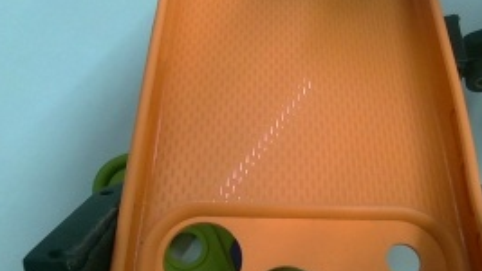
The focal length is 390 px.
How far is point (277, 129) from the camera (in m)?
0.088
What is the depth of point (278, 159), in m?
0.085
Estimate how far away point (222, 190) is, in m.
0.081
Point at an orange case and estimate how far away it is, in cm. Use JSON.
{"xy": [302, 147], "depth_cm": 8.6}
